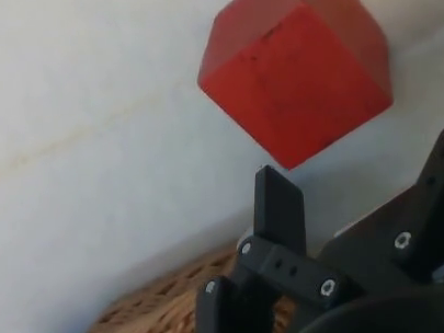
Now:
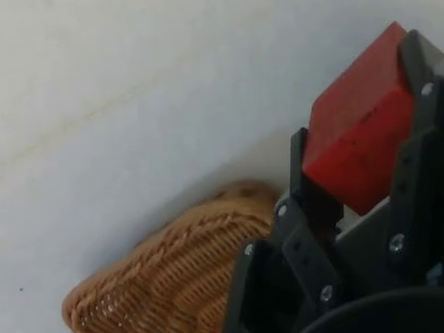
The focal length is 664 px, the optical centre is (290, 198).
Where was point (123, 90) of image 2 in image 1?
[98, 121]
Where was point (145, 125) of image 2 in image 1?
[126, 166]
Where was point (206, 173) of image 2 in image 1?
[205, 228]
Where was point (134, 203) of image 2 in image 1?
[105, 259]
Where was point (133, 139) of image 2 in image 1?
[108, 183]
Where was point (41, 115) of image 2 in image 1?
out of view
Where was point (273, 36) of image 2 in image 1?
hidden
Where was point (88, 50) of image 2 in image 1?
[50, 66]
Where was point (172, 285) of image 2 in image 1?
out of view
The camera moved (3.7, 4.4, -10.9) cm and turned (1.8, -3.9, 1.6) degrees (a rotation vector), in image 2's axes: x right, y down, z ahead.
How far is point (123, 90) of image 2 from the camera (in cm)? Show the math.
Match in image 1: (98, 121)
Lens distortion: small
Without the rotation = (98, 121) rotated by (-1.8, 3.9, -1.6) degrees = (145, 148)
Shift in y = 148 - 90 = 58 px
Pixels from centre = 148 - 198 = -50 px
Depth = (focal length * move down - pixels from centre * move ahead) / shift = (664 * 4.4 - (-50) * (-10.9)) / 58 = (2921.6 - 545) / 58 = 2376.6 / 58 = 41.0 cm
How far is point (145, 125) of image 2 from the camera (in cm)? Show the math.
Match in image 1: (126, 166)
Lens distortion: small
Without the rotation = (126, 166) rotated by (-1.8, 3.9, -1.6) degrees = (173, 191)
Shift in y = 191 - 125 = 66 px
Pixels from centre = 191 - 198 = -7 px
Depth = (focal length * move down - pixels from centre * move ahead) / shift = (664 * 4.4 - (-7) * (-10.9)) / 66 = (2921.6 - 76.3) / 66 = 2845.3 / 66 = 43.1 cm
